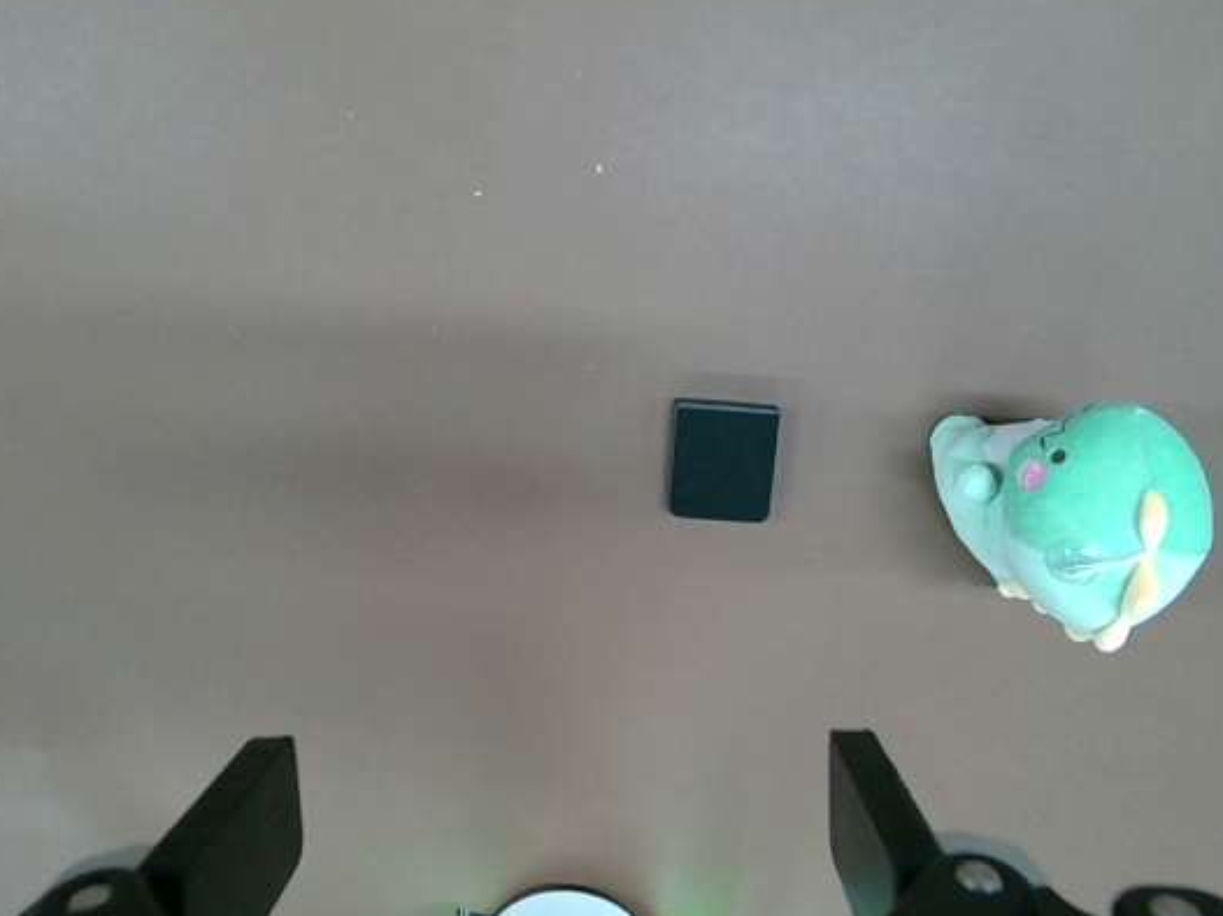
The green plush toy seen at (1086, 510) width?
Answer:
15.0 centimeters
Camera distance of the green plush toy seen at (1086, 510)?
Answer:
45.6 centimeters
